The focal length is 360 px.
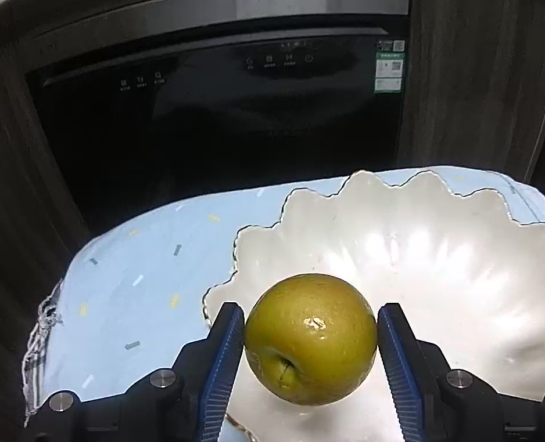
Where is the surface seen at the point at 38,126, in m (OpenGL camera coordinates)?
(-0.397, 0.156, -0.491)

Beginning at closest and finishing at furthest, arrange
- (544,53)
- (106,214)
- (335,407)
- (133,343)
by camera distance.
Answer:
(335,407) → (133,343) → (544,53) → (106,214)

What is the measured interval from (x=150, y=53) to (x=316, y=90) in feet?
0.814

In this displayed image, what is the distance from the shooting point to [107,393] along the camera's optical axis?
24.2cm

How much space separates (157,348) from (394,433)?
0.195m

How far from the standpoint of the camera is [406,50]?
0.453 metres

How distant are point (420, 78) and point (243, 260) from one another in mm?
417

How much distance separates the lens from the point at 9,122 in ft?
1.482

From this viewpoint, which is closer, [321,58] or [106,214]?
[321,58]

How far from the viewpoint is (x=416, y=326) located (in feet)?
0.845

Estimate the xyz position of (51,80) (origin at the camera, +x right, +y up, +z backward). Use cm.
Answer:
(-34.8, 21.4, -44.5)

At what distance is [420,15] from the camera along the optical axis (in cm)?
41.7

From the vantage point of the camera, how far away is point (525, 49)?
0.435 metres

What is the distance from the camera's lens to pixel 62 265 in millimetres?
595

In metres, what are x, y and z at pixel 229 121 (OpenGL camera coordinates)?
(-0.067, 0.151, -0.525)

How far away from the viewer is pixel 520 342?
0.220 metres

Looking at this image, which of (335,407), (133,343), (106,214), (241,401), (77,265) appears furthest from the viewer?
(106,214)

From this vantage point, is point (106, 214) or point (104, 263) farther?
point (106, 214)

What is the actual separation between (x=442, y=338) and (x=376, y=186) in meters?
0.145

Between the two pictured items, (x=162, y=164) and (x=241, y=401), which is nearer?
(x=241, y=401)

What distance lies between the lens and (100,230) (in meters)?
0.656

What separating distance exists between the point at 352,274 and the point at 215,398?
0.782 feet

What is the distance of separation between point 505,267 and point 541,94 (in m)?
0.460
